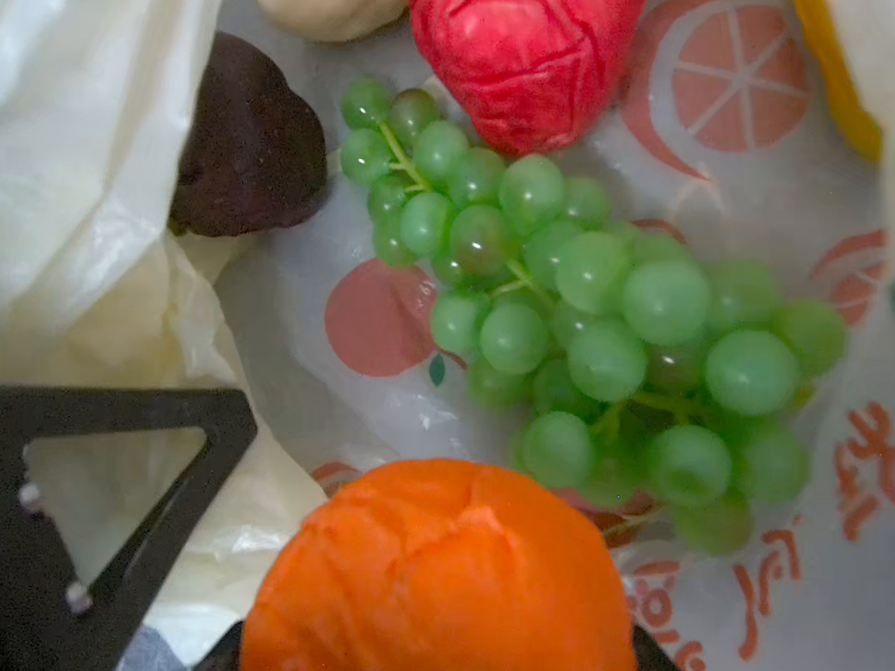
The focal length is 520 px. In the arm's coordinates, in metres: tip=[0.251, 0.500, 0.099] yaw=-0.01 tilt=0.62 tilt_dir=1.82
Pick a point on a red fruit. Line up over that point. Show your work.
Red fruit: at (535, 10)
Spot straight below the gripper: (438, 644)
Gap right in the image ≈ 0.022 m
Gap up in the image ≈ 0.130 m
Image right, in the arm's axes = (cos(yaw), sin(yaw)) = (cos(-0.01), sin(-0.01)) = (1.000, -0.010)
Image up, in the arm's axes = (-sin(yaw), cos(yaw)) = (0.010, 1.000)
Move = gap right × image right + gap up × image up = 0.022 × (1.000, -0.010) + 0.130 × (0.010, 1.000) = (0.023, 0.130) m
New position = tip + move = (0.251, 0.500) + (0.023, 0.130) = (0.274, 0.630) m
Distance to move = √(0.023² + 0.130²) = 0.132 m
Already lined up (within 0.02 m)? 0.132 ≥ 0.02, so no
